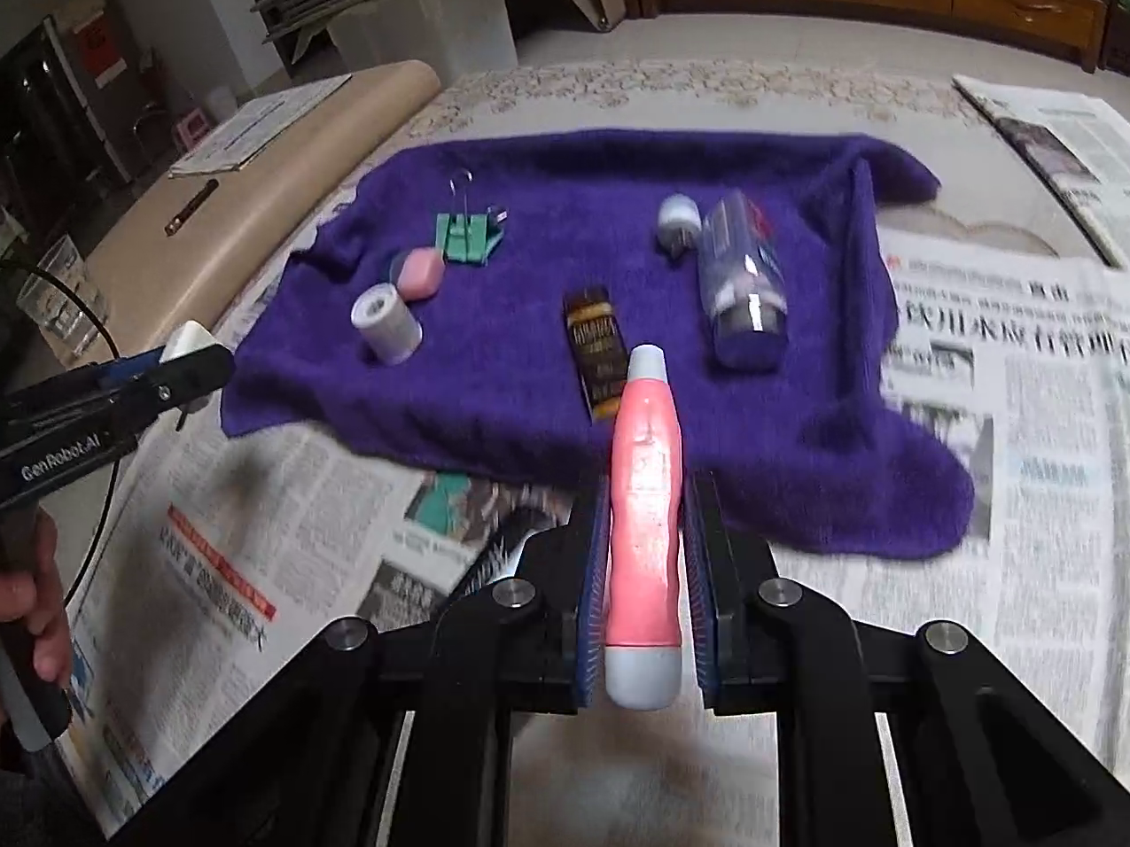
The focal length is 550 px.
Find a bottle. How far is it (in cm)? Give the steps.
Position in the image: (740, 275)
Endpoints: (700, 293), (781, 274)
Size in pixels = sqrt((781 - 700)**2 + (293 - 274)**2) = 83 px
Actual size ~ 3.7 cm
Distance = focal length * actual size / size in pixels = 550 * 3.7 / 83 = 24.5 cm
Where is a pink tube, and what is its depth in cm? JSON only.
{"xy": [642, 638], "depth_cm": 9.8}
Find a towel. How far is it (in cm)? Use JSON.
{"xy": [814, 466], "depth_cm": 16.6}
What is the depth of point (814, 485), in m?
0.17
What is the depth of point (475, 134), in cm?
44.4
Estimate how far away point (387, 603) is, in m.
0.19
